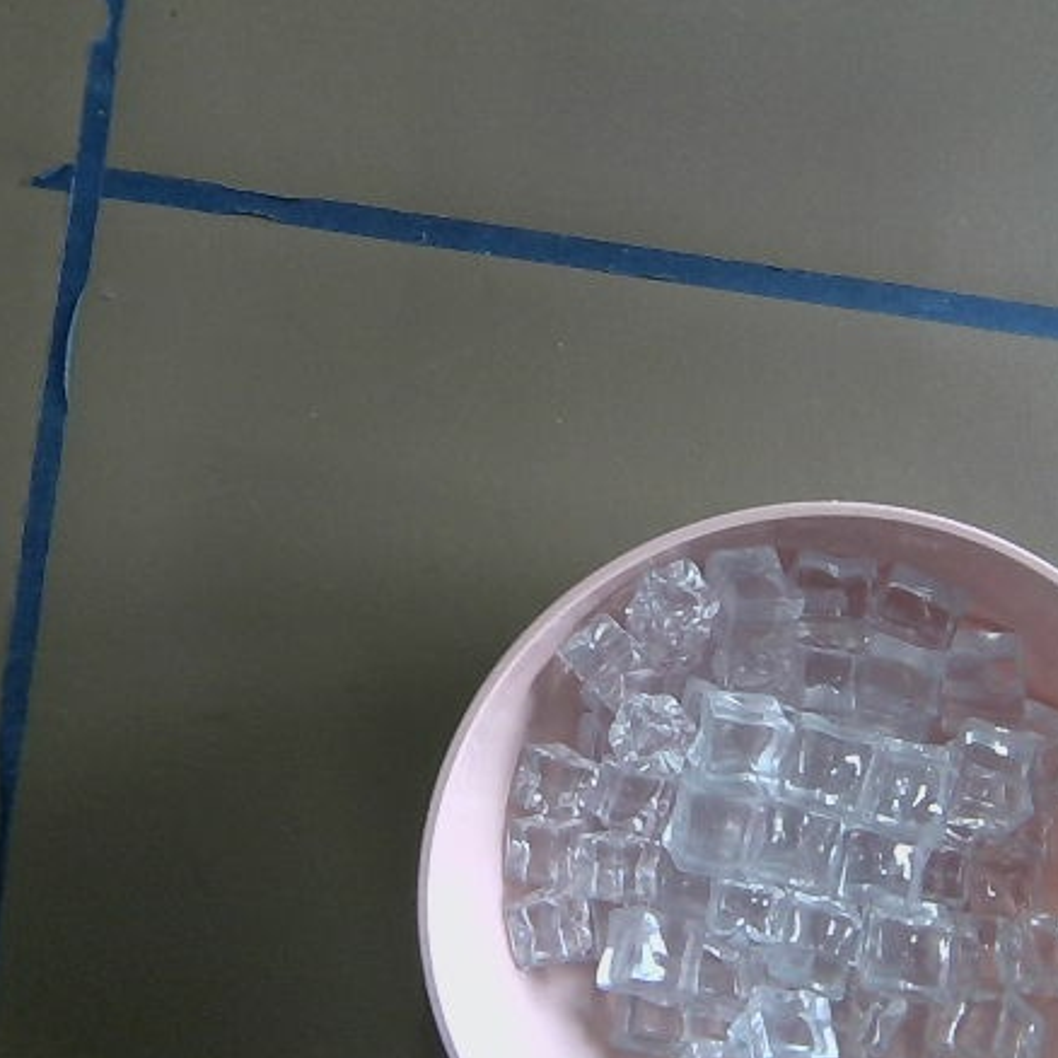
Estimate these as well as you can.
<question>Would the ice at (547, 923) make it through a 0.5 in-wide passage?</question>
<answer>no</answer>
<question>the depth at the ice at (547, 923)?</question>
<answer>About 12.8 in from the camera.</answer>
